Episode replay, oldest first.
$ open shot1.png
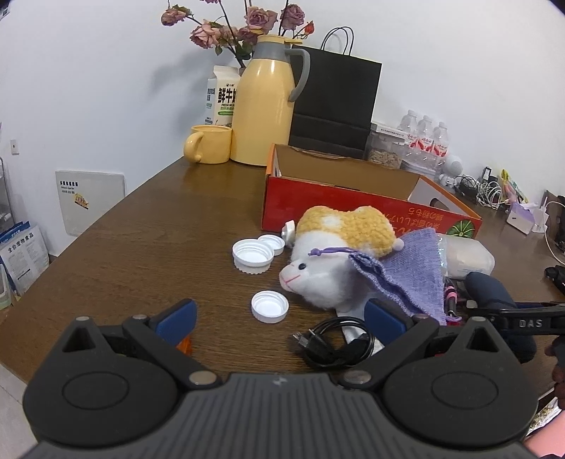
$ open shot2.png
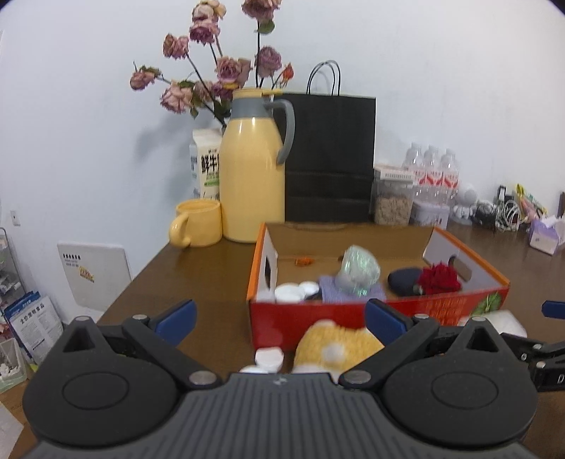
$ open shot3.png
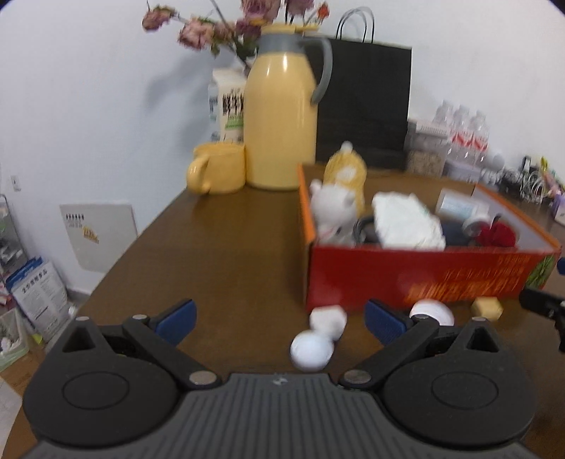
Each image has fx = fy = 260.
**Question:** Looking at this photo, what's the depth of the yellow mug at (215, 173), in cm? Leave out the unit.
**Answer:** 43.9

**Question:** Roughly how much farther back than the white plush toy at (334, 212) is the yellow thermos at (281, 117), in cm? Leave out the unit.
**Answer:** 15.9

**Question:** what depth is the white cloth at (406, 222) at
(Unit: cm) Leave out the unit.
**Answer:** 26.0

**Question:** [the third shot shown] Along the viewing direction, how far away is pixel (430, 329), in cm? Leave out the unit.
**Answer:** 8.2

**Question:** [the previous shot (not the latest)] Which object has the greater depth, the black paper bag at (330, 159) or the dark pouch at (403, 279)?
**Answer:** black paper bag

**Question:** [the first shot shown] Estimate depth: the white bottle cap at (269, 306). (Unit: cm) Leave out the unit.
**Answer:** 21.1

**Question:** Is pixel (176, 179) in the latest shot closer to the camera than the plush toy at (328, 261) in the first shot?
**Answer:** no

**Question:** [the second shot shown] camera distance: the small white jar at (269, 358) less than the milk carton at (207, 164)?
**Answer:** yes

